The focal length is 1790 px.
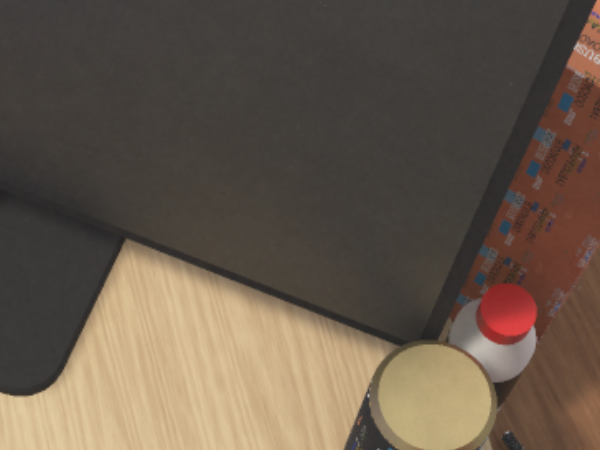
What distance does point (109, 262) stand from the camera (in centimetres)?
104.4

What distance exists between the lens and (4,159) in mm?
941

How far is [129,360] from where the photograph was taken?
102.9 centimetres

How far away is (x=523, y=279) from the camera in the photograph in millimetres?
976

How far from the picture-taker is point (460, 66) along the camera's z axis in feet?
2.345

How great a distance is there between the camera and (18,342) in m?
1.016

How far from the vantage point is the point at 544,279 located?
0.962m
